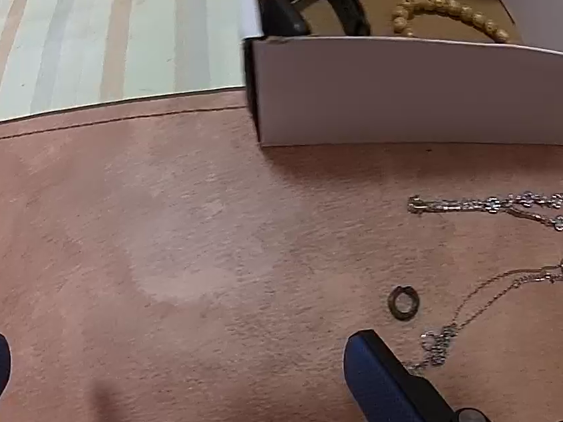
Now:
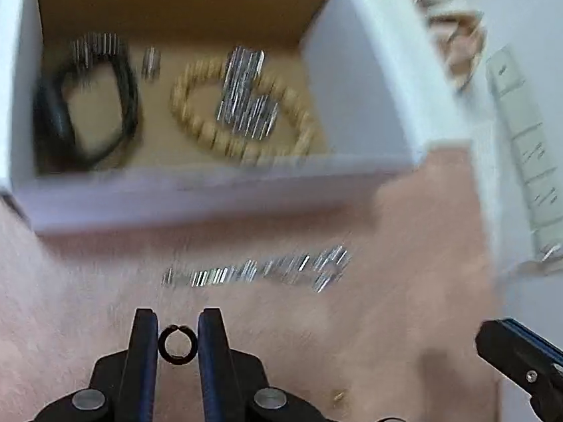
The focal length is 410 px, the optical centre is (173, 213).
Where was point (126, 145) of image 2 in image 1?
hidden
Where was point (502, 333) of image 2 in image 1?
moved
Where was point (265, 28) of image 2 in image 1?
out of view
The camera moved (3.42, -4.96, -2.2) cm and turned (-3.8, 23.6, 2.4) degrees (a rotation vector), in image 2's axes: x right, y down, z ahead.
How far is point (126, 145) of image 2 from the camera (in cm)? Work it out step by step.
Match in image 1: hidden, so can't triangulate
Depth ≈ 21.2 cm
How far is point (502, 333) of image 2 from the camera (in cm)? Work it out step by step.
Match in image 1: it moved, so can't triangulate
Depth ≈ 13.0 cm
